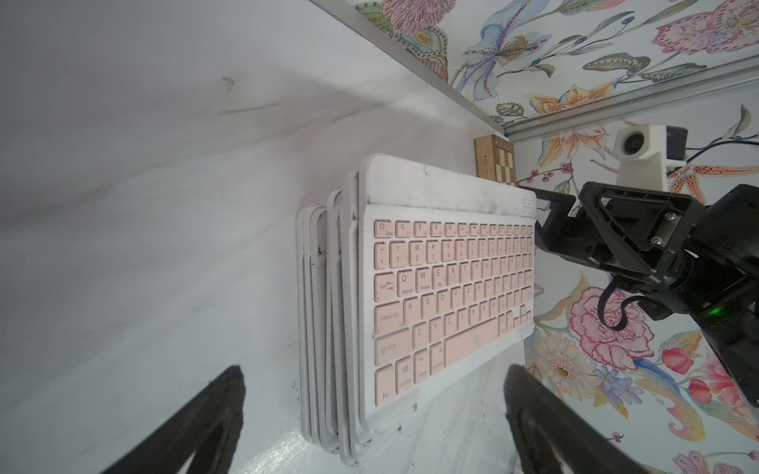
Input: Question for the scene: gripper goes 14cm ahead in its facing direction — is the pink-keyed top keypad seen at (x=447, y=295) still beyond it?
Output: No.
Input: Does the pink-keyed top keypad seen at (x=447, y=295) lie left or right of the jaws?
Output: Right.
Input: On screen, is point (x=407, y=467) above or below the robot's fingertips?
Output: Below.
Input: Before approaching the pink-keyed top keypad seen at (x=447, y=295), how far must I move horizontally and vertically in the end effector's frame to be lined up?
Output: 5.1cm right; 3.6cm down.
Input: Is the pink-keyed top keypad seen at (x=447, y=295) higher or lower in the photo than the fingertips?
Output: Higher.
